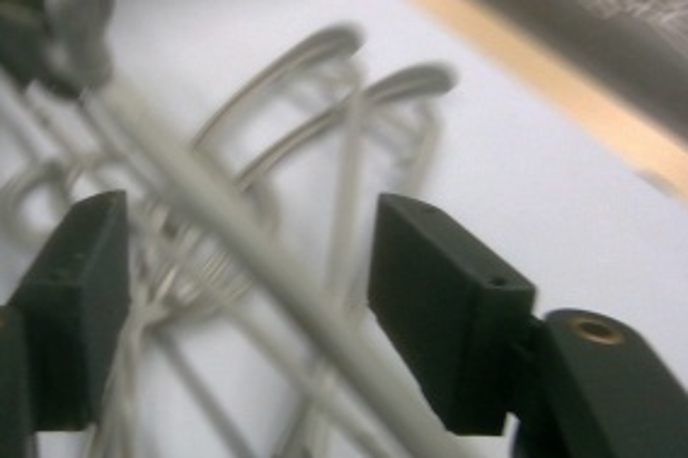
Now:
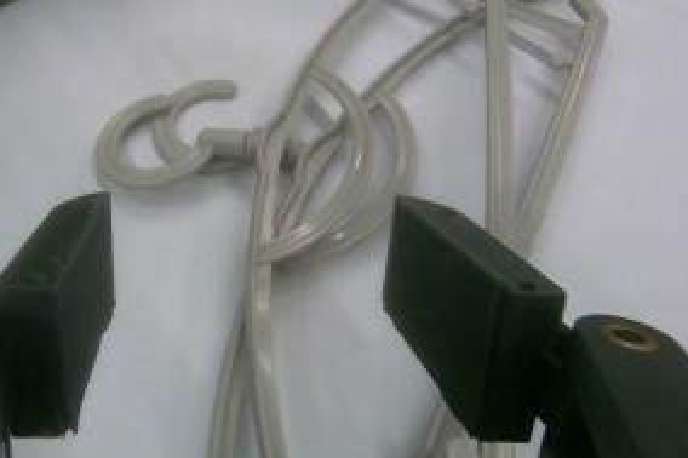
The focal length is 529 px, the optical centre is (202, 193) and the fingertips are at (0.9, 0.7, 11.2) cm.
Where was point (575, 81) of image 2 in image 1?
[414, 176]
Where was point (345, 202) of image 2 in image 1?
[215, 270]
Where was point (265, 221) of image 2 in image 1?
[141, 286]
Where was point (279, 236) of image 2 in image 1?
[155, 299]
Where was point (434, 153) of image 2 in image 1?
[295, 232]
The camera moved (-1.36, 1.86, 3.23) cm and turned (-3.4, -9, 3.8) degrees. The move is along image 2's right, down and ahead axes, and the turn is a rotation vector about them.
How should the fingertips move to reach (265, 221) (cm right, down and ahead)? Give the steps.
Same point in image 1: (141, 286)
Lens distortion: small
Corrected for the turn = (141, 286) rotated by (3.4, 9, -3.8) degrees = (230, 255)
Shift in x = 230 − 265 = -35 px
Pixels from centre = 230 − 202 = 28 px
Depth = (focal length × move right − pixels from centre × move ahead) ÷ shift = (529 × (-1.36) − 28 × 3.23) ÷ (-35) = (-719.44 − 90.44) ÷ (-35) = -809.88 ÷ (-35) = 23.1 cm
Right of the camera = (x − centre x) × depth ÷ focal length = (265 − 202) × 23.1 ÷ 529 = 2.8 cm
Down from the camera = (y − centre y) × depth ÷ focal length = (221 − 193) × 23.1 ÷ 529 = 1.2 cm
From the fingertips = (right, down, depth) − fingertips = (2.8, 1.2, 23.1) − (0.9, 0.7, 11.2) = (1.9, 0.5, 11.9) cm
Between the fingers? no
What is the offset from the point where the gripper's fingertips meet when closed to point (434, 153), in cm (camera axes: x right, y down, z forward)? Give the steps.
Same point in image 1: (295, 232)
Lens distortion: small
Corrected for the turn = (295, 232) rotated by (3.4, 9, -3.8) degrees = (385, 192)
Shift in x = 385 − 434 = -49 px
Pixels from centre = 385 − 202 = 183 px
Depth = (focal length × move right − pixels from centre × move ahead) ÷ shift = (529 × (-1.36) − 183 × 3.23) ÷ (-49) = (-719.44 − 591.09) ÷ (-49) = -1310.53 ÷ (-49) = 26.7 cm
Right of the camera = (x − centre x) × depth ÷ focal length = (434 − 202) × 26.7 ÷ 529 = 11.7 cm
Down from the camera = (y − centre y) × depth ÷ focal length = (153 − 193) × 26.7 ÷ 529 = -2.0 cm
From the fingertips = (right, down, depth) − fingertips = (11.7, -2.0, 26.7) − (0.9, 0.7, 11.2) = (10.8, -2.7, 15.5) cm
Between the fingers? no
